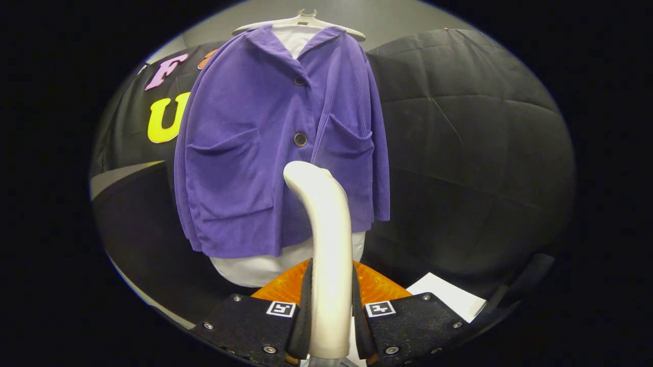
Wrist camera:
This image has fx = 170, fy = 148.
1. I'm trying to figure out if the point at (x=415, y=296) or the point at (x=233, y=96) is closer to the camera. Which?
The point at (x=415, y=296)
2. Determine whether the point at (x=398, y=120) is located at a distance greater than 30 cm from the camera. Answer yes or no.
Yes
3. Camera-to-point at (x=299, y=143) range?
25.4 cm
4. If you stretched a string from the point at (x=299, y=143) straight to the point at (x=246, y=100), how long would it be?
13.2 cm
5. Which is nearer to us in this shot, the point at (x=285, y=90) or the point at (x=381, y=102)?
The point at (x=285, y=90)
